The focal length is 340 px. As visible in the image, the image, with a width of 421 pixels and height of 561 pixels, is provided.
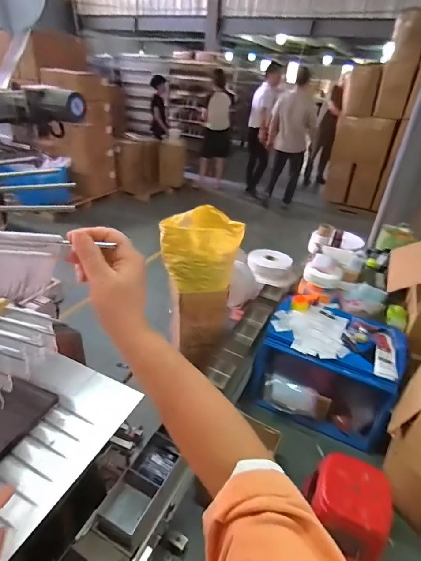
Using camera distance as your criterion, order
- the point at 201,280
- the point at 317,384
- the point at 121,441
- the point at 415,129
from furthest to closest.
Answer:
the point at 415,129 → the point at 317,384 → the point at 201,280 → the point at 121,441

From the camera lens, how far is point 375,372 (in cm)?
148.7

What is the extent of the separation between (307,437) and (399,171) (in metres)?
1.827

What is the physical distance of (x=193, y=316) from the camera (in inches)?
66.58

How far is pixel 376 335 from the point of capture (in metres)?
1.659

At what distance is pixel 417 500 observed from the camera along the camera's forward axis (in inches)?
53.64

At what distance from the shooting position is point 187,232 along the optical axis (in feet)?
5.157

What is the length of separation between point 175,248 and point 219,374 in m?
0.636

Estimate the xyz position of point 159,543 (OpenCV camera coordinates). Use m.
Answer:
(-0.166, 0.847, 1.085)

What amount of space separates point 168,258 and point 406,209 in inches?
68.50

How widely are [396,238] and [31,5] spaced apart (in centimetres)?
209.9

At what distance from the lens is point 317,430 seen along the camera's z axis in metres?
1.592

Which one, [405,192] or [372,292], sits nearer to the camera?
[372,292]

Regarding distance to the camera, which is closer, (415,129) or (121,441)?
(121,441)

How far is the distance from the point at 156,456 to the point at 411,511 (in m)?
1.084

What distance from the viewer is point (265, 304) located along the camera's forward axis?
205.8cm

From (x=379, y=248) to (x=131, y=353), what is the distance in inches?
85.61

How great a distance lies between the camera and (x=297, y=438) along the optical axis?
5.232ft

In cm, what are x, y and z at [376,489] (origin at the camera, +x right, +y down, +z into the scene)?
(57.8, 73.0, 117.6)

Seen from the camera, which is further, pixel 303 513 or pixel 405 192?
pixel 405 192

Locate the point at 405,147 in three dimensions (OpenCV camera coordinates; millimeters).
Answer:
(1265, -861, 2189)

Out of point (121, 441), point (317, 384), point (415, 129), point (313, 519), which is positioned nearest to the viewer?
point (313, 519)

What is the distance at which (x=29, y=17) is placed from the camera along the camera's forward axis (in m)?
0.897
